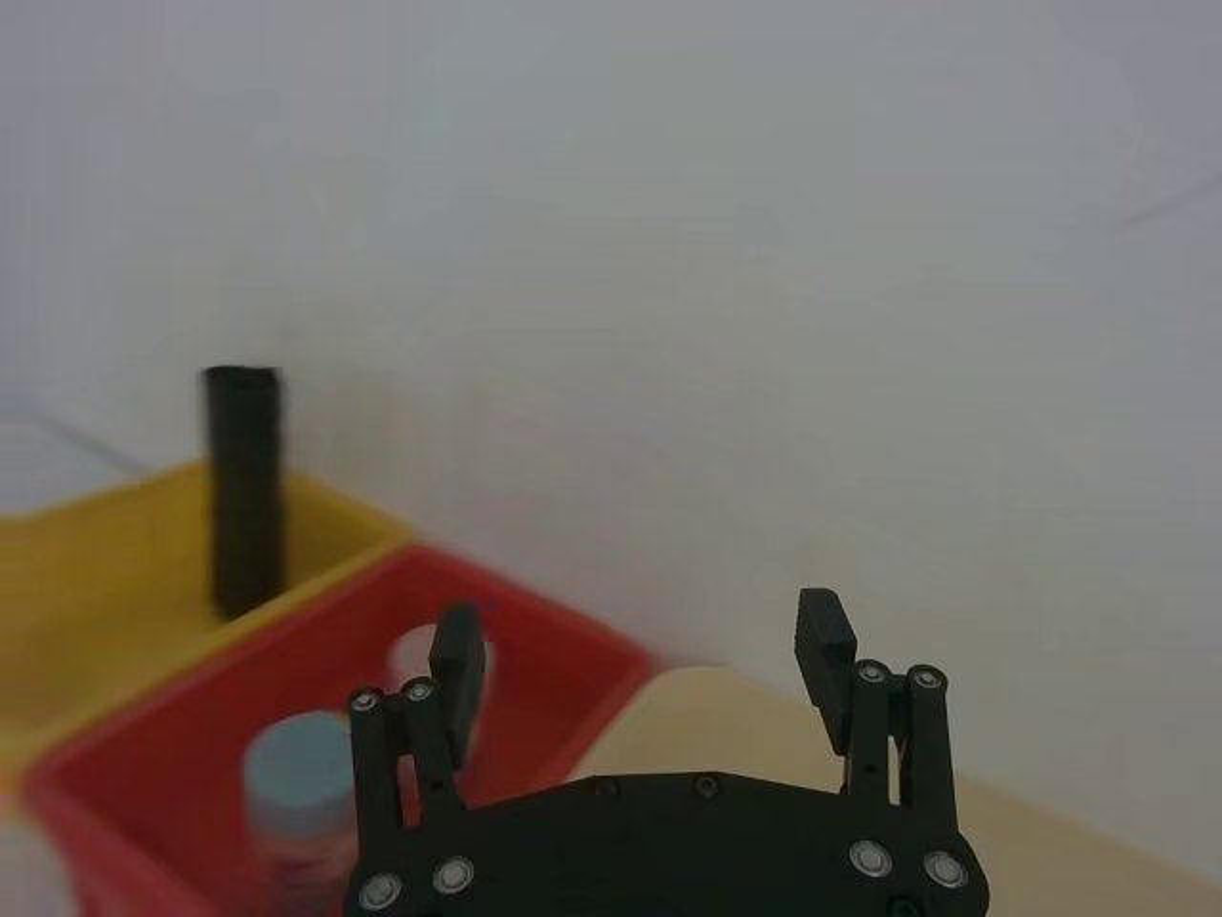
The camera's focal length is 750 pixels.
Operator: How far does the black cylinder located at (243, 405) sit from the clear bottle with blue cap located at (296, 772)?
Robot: 21.3 cm
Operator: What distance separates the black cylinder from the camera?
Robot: 41.6 cm
